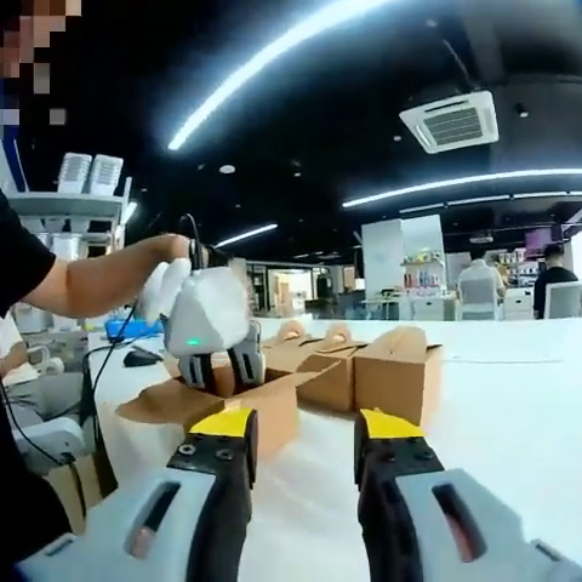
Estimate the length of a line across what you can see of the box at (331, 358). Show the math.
True size ≈ 12.5 cm
Edge pixels: (323, 407), (337, 324)
Size in the image = √((337 − 323)² + (407 − 324)²) = 84 px
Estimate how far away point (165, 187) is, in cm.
329.6
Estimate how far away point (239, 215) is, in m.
4.678
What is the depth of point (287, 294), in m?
5.253
